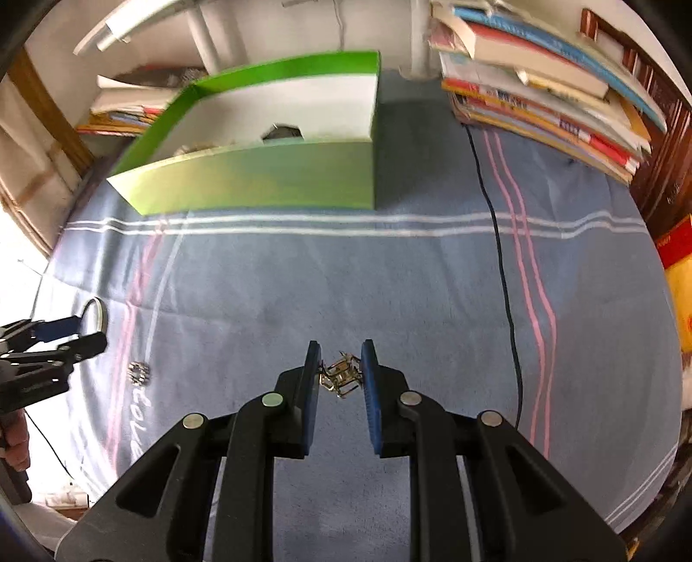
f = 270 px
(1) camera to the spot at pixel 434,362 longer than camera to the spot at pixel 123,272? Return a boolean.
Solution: false
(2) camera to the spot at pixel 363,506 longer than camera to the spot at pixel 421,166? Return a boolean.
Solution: false
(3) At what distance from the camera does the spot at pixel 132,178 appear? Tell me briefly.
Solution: 185mm, roughly.
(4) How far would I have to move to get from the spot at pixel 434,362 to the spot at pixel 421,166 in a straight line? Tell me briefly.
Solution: Roughly 176mm in a straight line.
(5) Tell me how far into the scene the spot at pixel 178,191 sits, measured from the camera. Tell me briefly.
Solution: 208mm from the camera.
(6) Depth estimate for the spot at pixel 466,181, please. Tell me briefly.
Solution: 215mm, roughly.
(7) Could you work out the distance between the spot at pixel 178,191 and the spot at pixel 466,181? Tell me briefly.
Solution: Just about 271mm.
